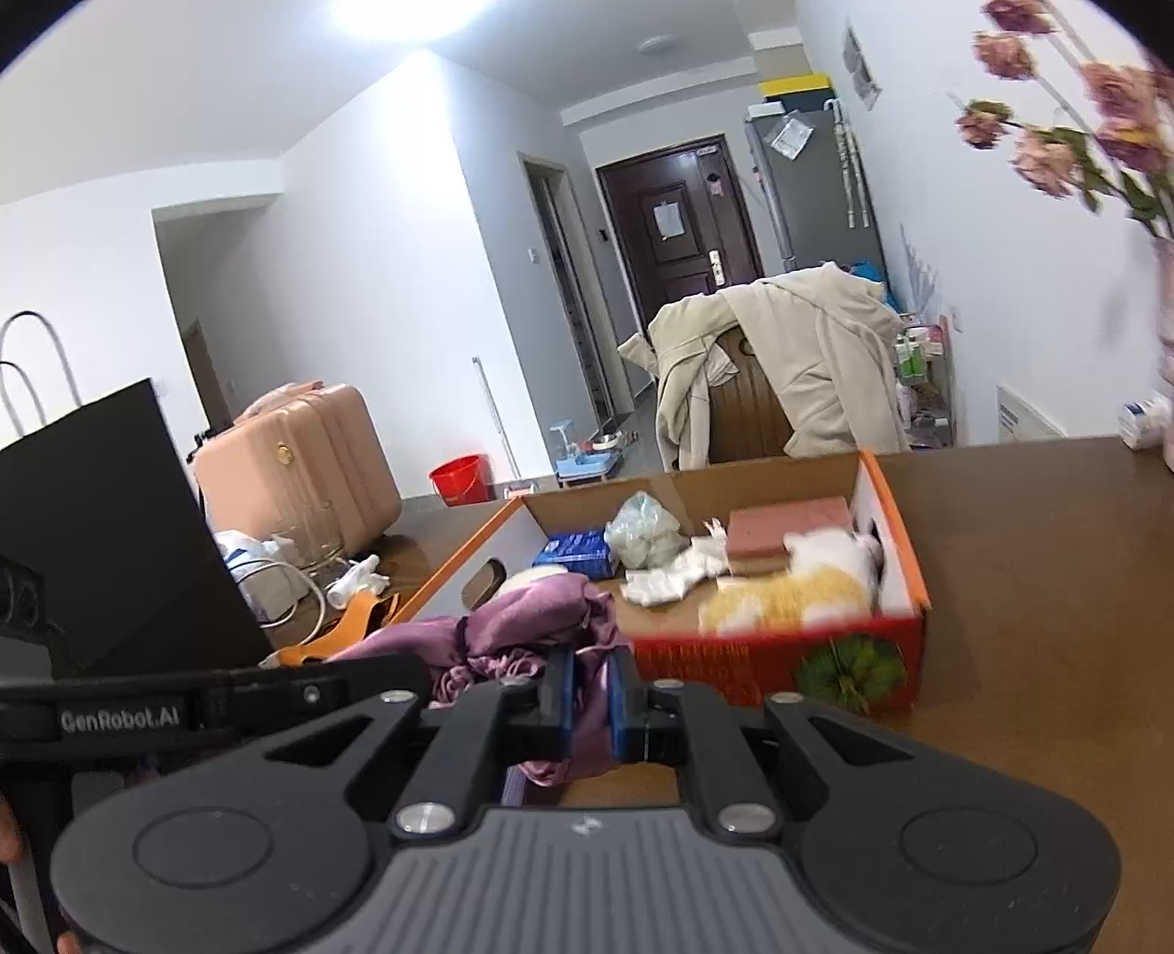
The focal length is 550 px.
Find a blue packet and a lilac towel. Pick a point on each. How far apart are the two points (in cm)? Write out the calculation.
Blue packet: pixel (585, 551), depth ≈ 47.8 cm
Lilac towel: pixel (556, 610), depth ≈ 14.1 cm
Gap in the image plane ≈ 0.4 cm
Depth gap = 47.8 − 14.1 = 33.7 cm
Straight-line distance = √(gap in the image plane² + depth gap²) = √(0.4² + 33.7²) = 33.7 cm
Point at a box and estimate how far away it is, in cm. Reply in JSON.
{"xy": [748, 667], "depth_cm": 25.7}
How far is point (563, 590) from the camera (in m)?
0.144
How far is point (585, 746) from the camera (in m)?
0.128
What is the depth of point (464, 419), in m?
3.069
